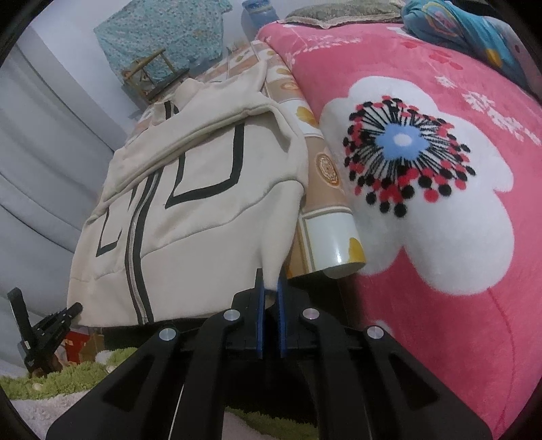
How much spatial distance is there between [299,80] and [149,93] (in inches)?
68.12

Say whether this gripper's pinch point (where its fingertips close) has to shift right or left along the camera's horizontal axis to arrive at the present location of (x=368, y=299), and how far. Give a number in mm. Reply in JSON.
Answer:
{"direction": "right", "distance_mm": 80}

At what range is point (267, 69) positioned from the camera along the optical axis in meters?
0.355

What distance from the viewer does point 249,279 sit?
0.565 feet

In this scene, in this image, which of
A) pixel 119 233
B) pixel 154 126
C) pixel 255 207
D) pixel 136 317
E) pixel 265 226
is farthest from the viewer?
pixel 154 126

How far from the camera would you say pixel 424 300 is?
104 mm

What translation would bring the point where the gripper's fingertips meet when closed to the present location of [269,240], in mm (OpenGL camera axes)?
(0, 26, -16)

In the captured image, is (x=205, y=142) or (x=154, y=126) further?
(x=154, y=126)

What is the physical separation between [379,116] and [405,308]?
166 millimetres

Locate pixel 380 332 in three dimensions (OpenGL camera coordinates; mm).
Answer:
(43, -41, -64)

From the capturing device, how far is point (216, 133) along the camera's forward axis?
0.302 m

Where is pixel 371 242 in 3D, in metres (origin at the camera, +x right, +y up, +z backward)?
(0.083, -0.014, -0.154)

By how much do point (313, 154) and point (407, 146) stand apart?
0.300 ft

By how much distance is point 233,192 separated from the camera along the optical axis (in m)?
0.226

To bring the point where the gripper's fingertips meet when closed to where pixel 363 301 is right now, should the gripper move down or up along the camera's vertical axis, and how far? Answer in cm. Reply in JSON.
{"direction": "down", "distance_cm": 2.7}

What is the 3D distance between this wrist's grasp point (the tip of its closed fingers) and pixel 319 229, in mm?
57

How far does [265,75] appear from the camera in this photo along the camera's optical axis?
33.7 centimetres

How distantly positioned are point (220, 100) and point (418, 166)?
0.346 metres

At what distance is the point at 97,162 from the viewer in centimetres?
128.0

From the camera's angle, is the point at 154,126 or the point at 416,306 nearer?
the point at 416,306

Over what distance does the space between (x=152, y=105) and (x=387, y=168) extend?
885mm

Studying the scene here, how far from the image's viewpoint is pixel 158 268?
0.735ft

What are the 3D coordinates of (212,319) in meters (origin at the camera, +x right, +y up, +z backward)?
(-0.022, -0.038, -0.075)

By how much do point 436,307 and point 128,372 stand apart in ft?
0.534

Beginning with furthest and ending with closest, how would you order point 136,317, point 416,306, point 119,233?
point 119,233 > point 136,317 > point 416,306

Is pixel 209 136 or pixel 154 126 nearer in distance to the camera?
pixel 209 136

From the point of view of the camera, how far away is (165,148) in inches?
12.46
